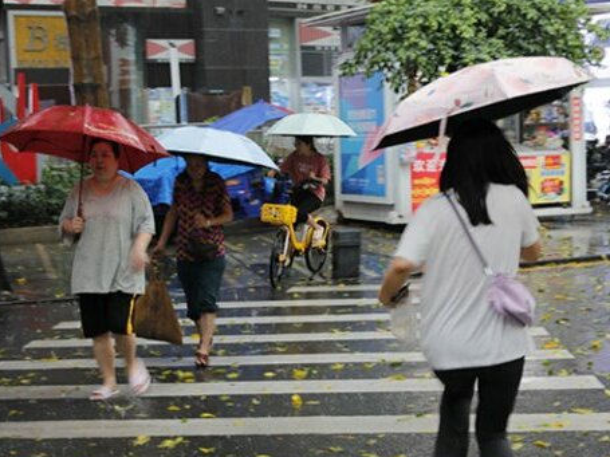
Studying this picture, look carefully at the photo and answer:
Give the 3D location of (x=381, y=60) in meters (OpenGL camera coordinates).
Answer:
(1.11, 2.44, -14.12)

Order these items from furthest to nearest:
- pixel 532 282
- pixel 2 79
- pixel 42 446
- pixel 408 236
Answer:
1. pixel 2 79
2. pixel 532 282
3. pixel 42 446
4. pixel 408 236

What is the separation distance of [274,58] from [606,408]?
19.5m

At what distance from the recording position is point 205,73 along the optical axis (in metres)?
22.4

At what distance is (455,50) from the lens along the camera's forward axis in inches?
549

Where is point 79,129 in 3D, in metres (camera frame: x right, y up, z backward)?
(-1.41, 0.62, -6.06)

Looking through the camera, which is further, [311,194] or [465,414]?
[311,194]

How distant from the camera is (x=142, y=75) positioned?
888 inches

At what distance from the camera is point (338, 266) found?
38.0 feet

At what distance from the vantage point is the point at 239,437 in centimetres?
575

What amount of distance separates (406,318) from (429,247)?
47cm

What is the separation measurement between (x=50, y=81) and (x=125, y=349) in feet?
52.1

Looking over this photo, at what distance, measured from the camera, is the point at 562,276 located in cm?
1134

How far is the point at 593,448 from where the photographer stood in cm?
539

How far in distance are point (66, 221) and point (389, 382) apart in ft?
8.32

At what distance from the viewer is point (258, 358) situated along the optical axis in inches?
308

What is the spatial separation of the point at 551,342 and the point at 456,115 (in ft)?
15.0

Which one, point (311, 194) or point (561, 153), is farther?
point (561, 153)

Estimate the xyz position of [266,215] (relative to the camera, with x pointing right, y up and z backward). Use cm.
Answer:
(-45, 15, -1113)

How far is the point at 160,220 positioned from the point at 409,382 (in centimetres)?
776

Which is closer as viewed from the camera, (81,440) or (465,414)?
(465,414)

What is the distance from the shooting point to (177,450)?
5496mm

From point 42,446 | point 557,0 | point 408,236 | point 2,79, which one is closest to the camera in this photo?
point 408,236
